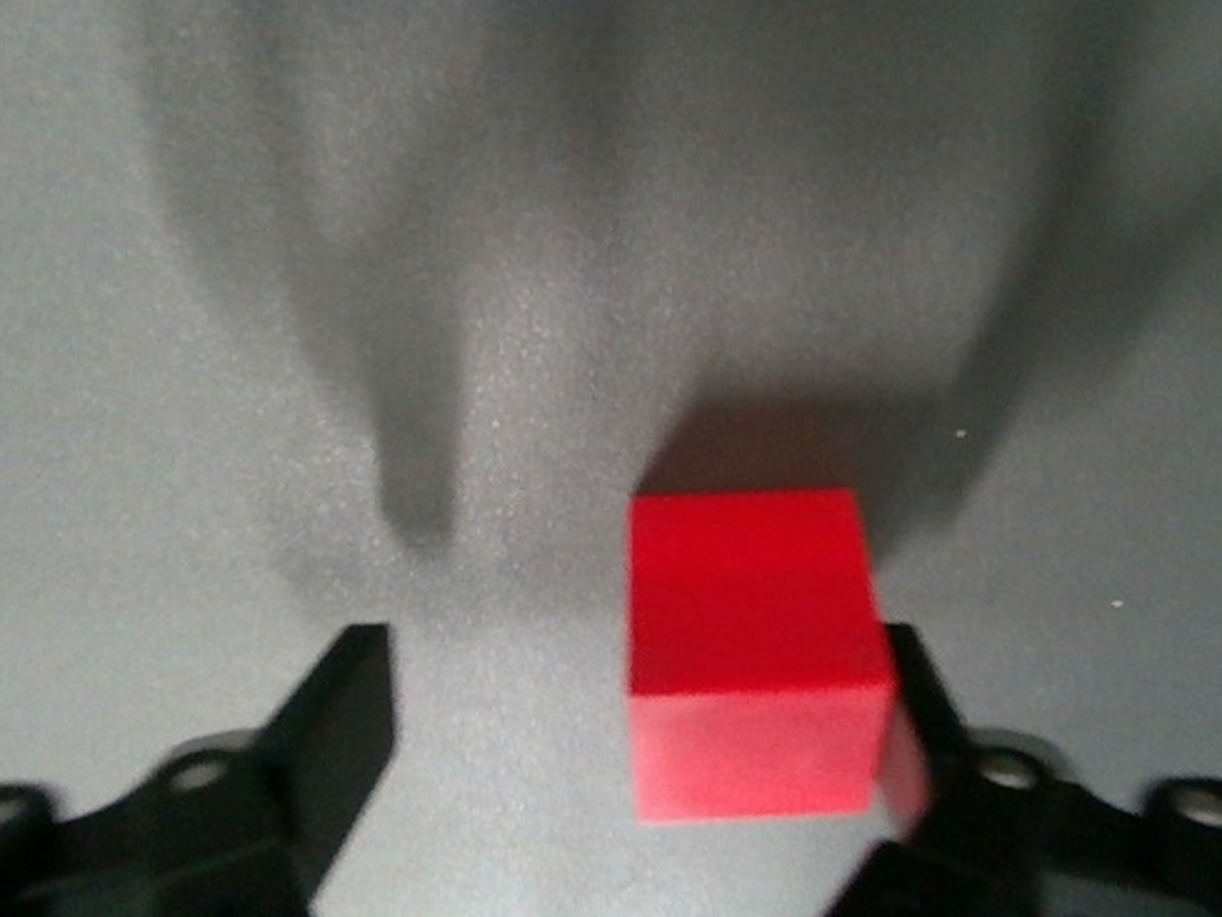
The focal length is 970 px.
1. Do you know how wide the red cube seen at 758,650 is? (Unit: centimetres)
3
